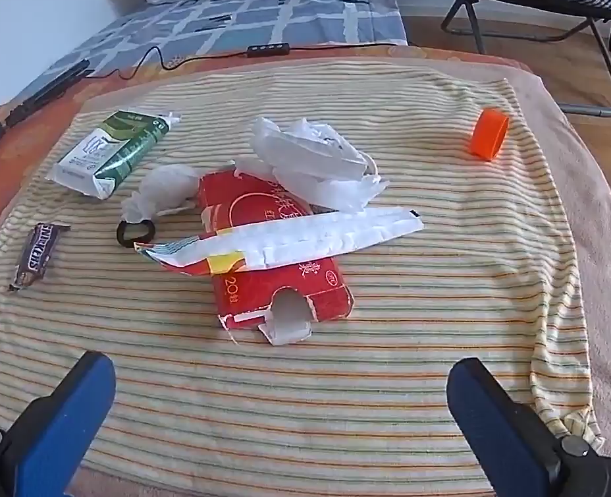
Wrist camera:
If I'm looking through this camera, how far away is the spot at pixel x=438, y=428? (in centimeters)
Estimated at 20.8 cm.
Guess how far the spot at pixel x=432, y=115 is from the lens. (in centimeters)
The depth is 40.1 cm.
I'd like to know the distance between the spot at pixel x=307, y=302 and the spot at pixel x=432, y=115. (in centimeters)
The distance is about 26.5 cm.
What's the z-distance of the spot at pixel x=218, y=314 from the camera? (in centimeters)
24.9 cm, roughly.
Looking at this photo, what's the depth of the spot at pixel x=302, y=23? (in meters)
Looks like 0.765 m.
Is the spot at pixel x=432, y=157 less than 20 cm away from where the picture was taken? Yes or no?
no
